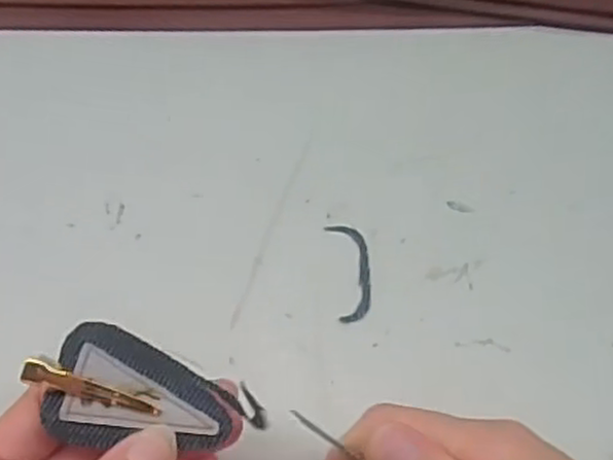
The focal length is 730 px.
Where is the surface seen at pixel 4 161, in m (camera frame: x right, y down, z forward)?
(-0.143, -0.032, 0.339)

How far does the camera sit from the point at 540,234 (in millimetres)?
331

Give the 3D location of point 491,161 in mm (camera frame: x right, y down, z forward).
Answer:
(86, -32, 346)

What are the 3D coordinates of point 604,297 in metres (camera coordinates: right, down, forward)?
(0.130, 0.030, 0.322)

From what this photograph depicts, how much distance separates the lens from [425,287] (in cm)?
32.1

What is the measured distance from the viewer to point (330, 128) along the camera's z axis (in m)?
0.346

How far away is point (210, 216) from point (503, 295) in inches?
5.29

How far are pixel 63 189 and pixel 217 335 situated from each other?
0.101 metres

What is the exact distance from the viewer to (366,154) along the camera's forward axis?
34.2 centimetres

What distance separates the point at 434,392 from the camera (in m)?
0.303

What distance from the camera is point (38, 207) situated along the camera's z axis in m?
0.328

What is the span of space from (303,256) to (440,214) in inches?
2.59

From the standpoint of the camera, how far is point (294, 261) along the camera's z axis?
32.1 centimetres

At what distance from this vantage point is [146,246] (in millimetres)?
322

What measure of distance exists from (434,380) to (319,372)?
0.048m

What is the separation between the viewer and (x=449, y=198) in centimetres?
33.7

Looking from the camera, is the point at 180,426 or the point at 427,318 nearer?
the point at 180,426

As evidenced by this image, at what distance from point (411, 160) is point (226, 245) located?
3.75 inches

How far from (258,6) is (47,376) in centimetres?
21.7

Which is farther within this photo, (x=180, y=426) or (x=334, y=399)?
(x=334, y=399)
